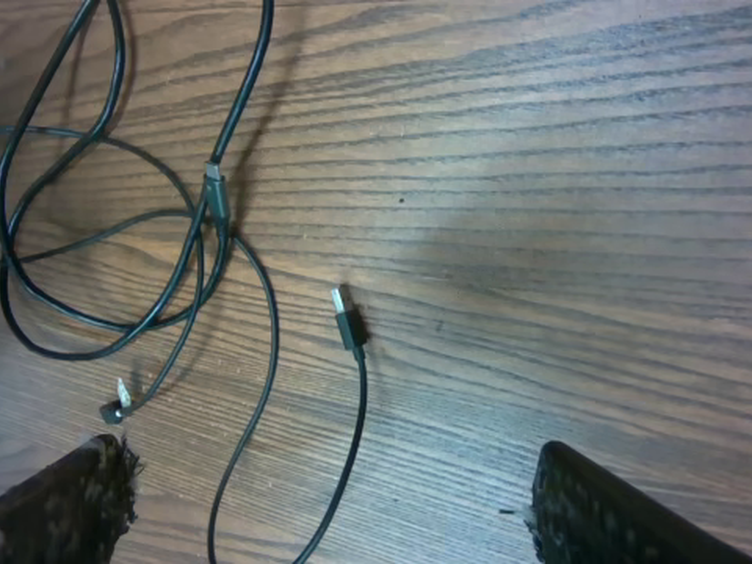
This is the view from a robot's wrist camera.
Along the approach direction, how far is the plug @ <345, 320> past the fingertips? Around 14.6 cm
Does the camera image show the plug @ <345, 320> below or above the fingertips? Above
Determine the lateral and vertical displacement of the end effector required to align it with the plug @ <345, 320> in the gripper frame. Right 0.2 cm; down 5.0 cm
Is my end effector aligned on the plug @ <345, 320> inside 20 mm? No
